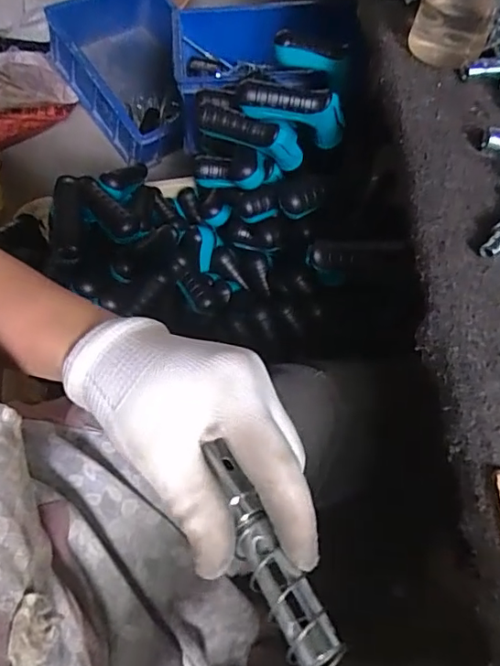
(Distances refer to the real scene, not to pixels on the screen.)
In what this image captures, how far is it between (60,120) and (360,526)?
117.1 cm

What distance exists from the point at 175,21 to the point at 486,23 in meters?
0.69

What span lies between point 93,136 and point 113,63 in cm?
22.3

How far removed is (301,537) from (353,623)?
0.65 m

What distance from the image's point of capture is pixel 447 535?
76.1cm

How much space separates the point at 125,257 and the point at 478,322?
456mm

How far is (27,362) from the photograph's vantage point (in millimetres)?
312

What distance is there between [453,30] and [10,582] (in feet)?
1.81

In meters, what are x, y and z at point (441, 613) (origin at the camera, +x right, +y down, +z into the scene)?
(0.245, 0.354, 0.753)

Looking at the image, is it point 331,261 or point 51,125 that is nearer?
point 331,261

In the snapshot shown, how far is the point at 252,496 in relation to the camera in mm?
258

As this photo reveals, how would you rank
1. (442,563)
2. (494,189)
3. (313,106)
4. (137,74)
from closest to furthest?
(494,189)
(313,106)
(442,563)
(137,74)

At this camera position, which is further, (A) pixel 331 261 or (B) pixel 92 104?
(B) pixel 92 104

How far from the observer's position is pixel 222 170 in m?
0.69

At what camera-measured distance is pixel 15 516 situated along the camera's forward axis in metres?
0.25

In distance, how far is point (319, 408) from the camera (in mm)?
524

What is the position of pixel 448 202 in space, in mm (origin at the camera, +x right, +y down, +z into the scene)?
(153, -102, 412)

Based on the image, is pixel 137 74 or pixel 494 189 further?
pixel 137 74

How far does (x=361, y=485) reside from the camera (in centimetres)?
55.1

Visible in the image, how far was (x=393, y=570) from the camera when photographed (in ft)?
2.61

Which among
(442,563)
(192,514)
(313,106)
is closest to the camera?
(192,514)

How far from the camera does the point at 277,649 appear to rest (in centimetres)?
61.2

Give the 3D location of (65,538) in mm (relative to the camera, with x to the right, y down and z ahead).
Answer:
(-123, 135, 378)
